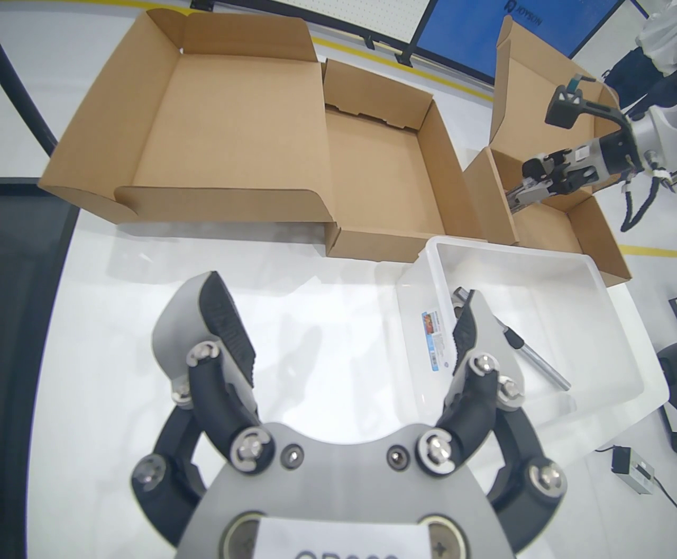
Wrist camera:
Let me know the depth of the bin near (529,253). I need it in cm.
31.4
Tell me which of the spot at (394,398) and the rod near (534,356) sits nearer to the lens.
spot at (394,398)
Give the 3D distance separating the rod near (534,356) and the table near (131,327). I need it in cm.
51.6
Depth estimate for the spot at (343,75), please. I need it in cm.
40.3
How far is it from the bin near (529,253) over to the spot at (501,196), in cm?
12.4
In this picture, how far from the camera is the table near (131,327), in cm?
24.1
